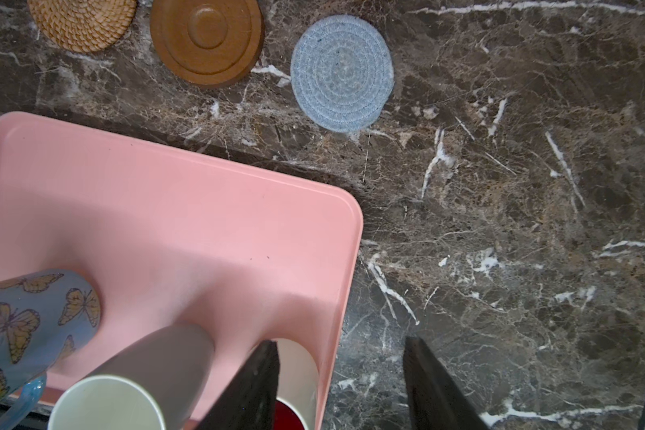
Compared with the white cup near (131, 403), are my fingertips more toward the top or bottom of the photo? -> The fingertips are nearer the top of the photo than the white cup near (131, 403).
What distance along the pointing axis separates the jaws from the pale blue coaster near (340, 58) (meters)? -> In the gripper's forward direction, the gap from the tips to the pale blue coaster near (340, 58) measures 0.241 meters.
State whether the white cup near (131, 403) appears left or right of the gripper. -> In this image, the white cup near (131, 403) sits on the gripper's left.
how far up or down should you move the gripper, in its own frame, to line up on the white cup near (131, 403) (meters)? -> The up/down move of the end effector in its own frame that lines it up with the white cup near (131, 403) is 0.139 meters down.
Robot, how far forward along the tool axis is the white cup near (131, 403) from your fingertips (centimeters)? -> Only counting the approach direction, the white cup near (131, 403) is forward of the fingertip plane by 6.1 centimeters.
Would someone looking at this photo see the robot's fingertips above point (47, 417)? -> Yes.
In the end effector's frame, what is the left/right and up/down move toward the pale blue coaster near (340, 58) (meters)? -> Aligning the claw with the pale blue coaster near (340, 58) in gripper coordinates takes 0.002 meters right and 0.085 meters up.
